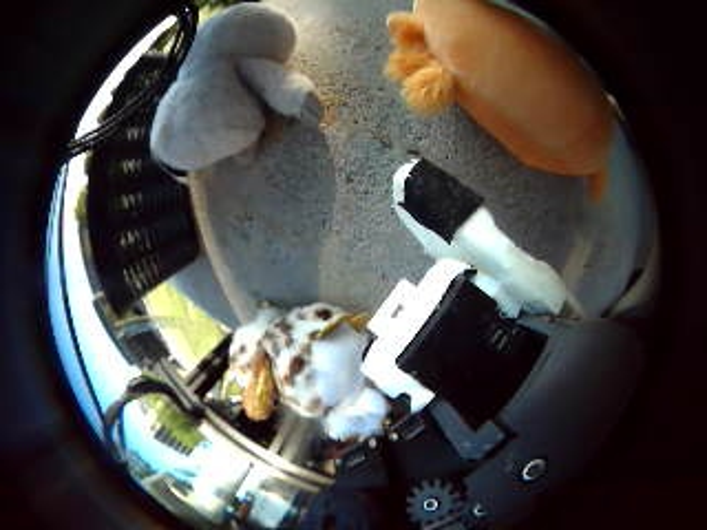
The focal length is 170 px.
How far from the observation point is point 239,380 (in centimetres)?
11.7

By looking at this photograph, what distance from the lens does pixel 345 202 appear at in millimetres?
107

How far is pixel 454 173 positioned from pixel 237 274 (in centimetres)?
22.7

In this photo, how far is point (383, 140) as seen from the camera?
0.279 feet

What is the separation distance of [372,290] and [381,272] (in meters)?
0.018

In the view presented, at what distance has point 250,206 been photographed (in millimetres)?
128

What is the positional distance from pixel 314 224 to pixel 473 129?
122 millimetres

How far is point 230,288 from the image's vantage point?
0.636 feet

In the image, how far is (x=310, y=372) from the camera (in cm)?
8.6

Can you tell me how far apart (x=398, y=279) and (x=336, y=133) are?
108 millimetres

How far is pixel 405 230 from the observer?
0.104 meters

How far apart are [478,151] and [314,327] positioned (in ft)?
0.489

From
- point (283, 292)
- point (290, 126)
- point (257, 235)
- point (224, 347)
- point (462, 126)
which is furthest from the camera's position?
point (224, 347)

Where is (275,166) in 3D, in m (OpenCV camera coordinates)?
(-0.058, -0.070, 0.108)

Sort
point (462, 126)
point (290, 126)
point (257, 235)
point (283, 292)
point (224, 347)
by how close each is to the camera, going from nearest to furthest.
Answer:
point (462, 126), point (290, 126), point (257, 235), point (283, 292), point (224, 347)

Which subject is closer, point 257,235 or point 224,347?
point 257,235

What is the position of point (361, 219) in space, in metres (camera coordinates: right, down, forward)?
(0.006, -0.027, 0.109)

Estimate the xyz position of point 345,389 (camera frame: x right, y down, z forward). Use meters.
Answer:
(-0.004, 0.087, 0.095)

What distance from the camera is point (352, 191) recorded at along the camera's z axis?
0.103 m

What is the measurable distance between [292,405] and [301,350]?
0.144 feet

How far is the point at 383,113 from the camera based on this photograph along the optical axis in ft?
0.255

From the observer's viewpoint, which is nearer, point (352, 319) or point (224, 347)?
point (352, 319)

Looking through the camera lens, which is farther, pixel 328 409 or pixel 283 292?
pixel 283 292
